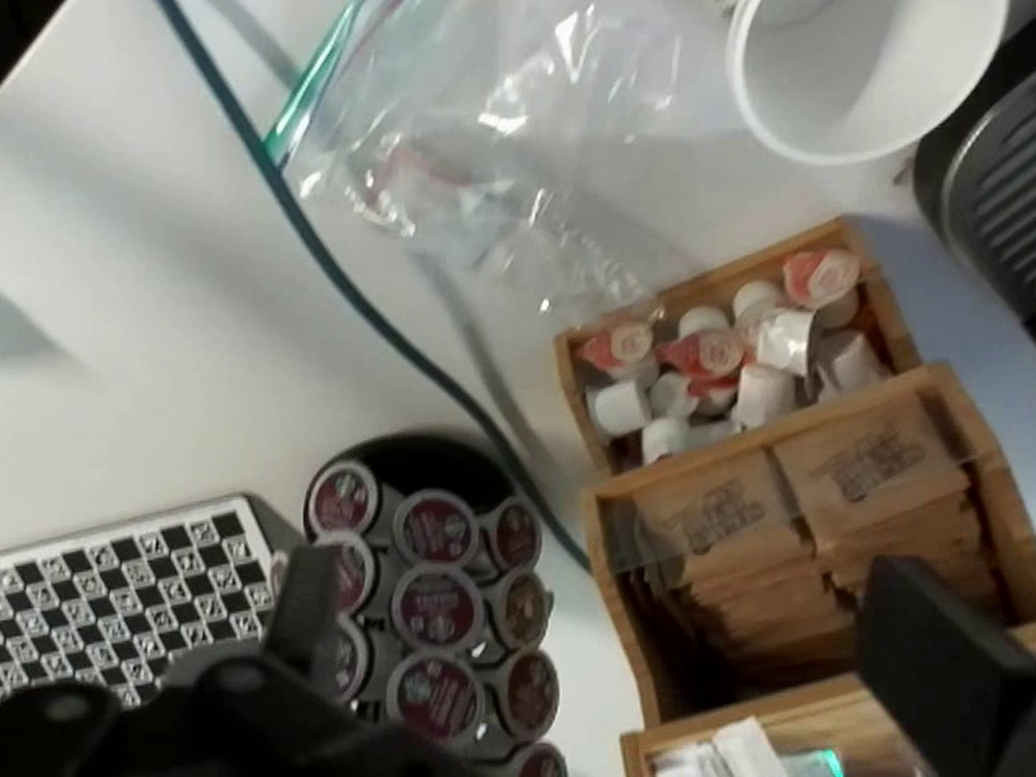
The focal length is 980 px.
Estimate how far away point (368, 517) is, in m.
0.578
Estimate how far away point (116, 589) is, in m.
0.712
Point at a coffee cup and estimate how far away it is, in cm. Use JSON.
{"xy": [866, 79], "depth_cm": 38.9}
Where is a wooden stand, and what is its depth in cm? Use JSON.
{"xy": [1019, 532], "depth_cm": 38.2}
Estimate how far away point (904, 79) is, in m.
0.372
